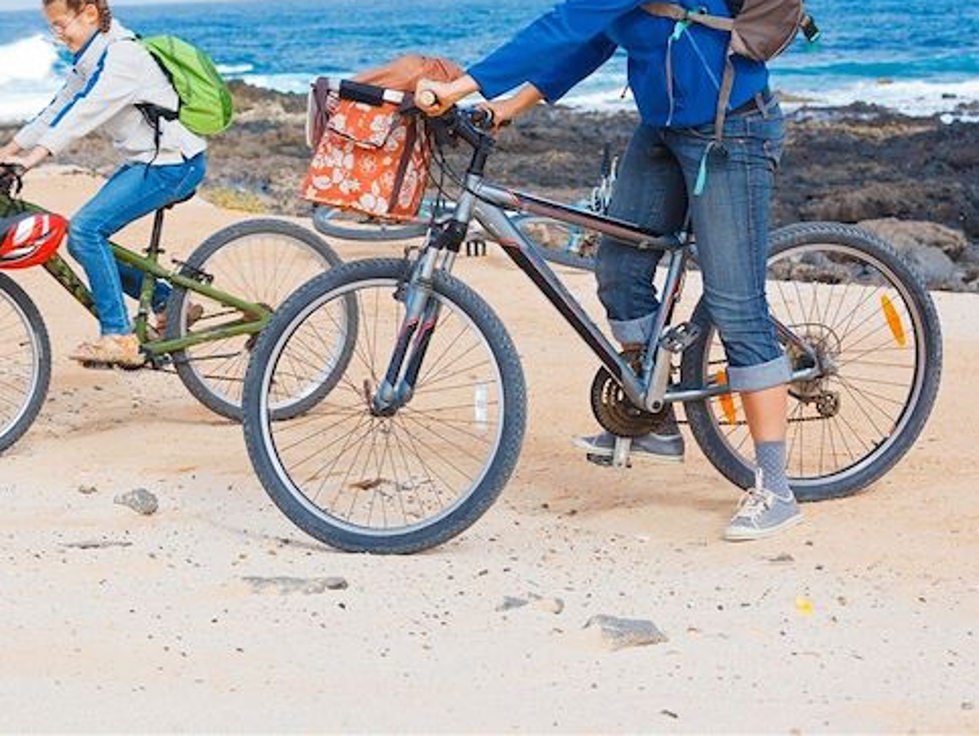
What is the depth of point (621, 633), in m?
4.648
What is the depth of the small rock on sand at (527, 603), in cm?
494.9
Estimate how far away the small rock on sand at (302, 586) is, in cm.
506.2
